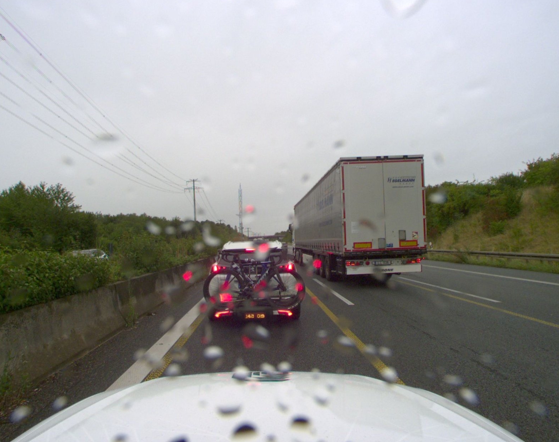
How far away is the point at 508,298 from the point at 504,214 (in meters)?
23.4

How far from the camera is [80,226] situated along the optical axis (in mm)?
44766

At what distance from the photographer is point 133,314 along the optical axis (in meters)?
6.29

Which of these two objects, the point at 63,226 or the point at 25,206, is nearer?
the point at 25,206

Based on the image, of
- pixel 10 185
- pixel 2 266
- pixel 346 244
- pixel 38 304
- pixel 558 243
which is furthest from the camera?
pixel 10 185

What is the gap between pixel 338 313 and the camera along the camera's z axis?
734 centimetres

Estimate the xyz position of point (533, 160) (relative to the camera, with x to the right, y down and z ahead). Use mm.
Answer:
(27825, -6510, 40810)

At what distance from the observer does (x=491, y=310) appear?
7466 millimetres

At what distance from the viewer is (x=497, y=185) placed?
38.3 metres

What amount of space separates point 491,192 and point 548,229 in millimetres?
15036

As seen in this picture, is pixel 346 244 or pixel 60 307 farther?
pixel 346 244

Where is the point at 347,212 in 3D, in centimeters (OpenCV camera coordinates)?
(199, -23, 1052)

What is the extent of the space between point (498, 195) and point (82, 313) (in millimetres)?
41419

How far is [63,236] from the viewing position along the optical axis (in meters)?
40.8

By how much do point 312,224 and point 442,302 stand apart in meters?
8.57

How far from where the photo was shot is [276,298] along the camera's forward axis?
19.6ft

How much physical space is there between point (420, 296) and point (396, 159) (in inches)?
156

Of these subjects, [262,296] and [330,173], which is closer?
[262,296]

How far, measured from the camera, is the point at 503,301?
8.60 meters

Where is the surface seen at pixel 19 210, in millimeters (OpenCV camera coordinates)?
(-29373, -1171, 36868)

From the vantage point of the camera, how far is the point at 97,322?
5.21 m

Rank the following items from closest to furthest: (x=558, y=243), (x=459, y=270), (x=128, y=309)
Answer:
(x=128, y=309)
(x=459, y=270)
(x=558, y=243)

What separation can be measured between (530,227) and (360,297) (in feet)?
72.8
